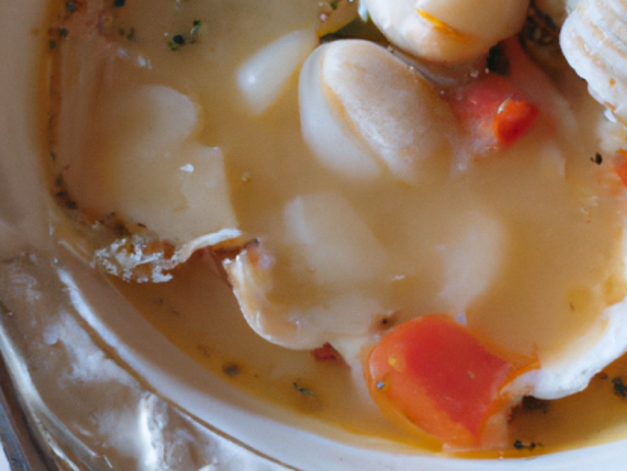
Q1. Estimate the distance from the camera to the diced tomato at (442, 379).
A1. 19.3 centimetres

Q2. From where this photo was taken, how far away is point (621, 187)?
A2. 20.3 centimetres

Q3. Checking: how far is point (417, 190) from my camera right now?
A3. 20.2 centimetres

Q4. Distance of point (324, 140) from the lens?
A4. 20.1 centimetres

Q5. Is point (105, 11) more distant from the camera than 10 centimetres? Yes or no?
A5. Yes

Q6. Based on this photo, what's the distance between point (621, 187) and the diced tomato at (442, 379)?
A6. 4.7 centimetres

